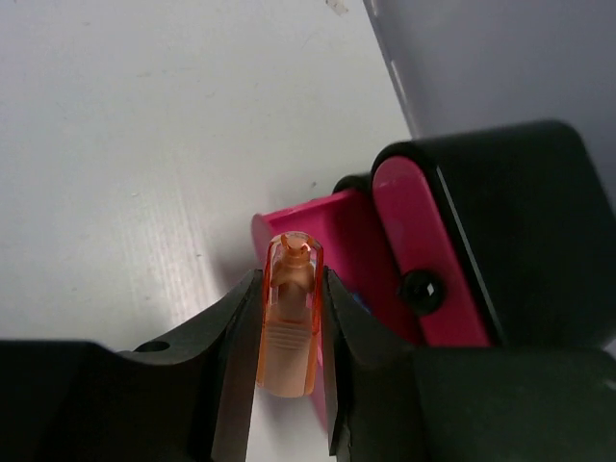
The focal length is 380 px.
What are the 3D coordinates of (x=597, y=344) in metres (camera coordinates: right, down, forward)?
(0.201, 0.075, 0.259)

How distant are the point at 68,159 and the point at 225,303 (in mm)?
276

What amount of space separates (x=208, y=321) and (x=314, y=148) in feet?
1.152

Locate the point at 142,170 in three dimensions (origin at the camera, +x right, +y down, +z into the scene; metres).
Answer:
(-0.145, -0.058, 0.330)

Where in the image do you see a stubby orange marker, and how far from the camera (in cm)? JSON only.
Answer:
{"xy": [287, 332], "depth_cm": 13.5}

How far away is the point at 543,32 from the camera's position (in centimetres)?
36.2

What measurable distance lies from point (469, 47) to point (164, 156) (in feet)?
1.181

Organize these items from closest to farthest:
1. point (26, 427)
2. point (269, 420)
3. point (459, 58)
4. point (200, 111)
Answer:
point (26, 427)
point (269, 420)
point (200, 111)
point (459, 58)

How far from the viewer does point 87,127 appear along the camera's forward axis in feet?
1.041

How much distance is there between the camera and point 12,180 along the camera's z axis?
28.3 centimetres

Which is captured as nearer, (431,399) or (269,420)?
(431,399)

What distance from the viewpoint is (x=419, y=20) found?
0.484m

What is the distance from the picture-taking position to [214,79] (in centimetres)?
38.4

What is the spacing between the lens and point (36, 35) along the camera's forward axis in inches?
12.47

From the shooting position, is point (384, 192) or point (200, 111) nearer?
point (384, 192)

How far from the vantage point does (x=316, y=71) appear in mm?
450

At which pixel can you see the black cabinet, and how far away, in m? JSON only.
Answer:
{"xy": [525, 221], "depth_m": 0.253}

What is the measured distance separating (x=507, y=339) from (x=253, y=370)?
16.8 cm

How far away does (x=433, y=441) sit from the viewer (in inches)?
1.15
